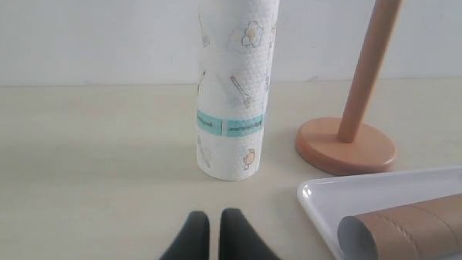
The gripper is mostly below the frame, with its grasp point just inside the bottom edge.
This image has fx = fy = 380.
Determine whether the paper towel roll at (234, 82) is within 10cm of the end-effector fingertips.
Nope
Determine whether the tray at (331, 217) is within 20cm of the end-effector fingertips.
Nope
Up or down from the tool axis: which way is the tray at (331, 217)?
Down
